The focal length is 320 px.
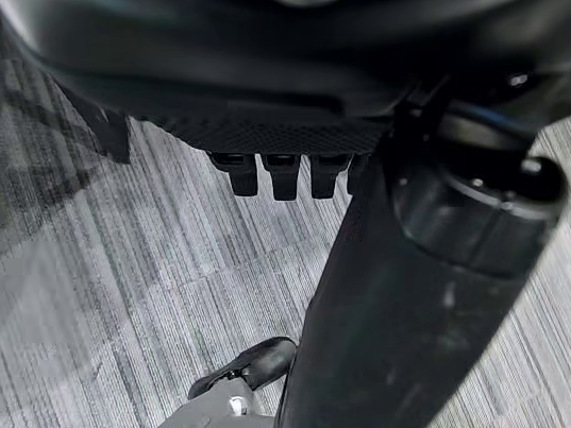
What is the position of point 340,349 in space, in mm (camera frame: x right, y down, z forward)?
(12, 30, 68)

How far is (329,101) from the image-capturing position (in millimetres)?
60

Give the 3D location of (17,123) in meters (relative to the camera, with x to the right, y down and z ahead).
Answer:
(-0.466, -0.156, 0.612)

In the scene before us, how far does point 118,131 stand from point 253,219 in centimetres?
29.3

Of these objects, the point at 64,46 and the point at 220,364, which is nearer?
the point at 64,46

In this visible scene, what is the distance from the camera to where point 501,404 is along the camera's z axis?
614 mm

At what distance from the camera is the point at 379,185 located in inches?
2.37

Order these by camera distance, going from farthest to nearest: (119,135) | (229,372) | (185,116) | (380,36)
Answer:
(119,135) > (229,372) > (185,116) > (380,36)

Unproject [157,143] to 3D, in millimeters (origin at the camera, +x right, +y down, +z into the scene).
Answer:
(-238, -130, 641)

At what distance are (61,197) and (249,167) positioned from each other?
0.59m

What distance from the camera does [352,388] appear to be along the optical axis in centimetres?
6.9

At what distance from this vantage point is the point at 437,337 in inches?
2.27

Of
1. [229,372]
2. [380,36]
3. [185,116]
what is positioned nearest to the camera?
[380,36]

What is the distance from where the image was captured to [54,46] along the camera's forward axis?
5.6 centimetres

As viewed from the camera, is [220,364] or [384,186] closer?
[384,186]

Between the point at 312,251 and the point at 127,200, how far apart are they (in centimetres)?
35.4

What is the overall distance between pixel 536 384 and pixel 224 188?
783 millimetres

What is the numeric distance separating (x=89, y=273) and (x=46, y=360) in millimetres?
152

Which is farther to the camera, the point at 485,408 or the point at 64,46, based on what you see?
the point at 485,408

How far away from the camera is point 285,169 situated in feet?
0.49

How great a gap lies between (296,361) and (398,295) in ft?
0.12

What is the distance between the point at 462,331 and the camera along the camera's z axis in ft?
0.18

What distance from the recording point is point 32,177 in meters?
0.60
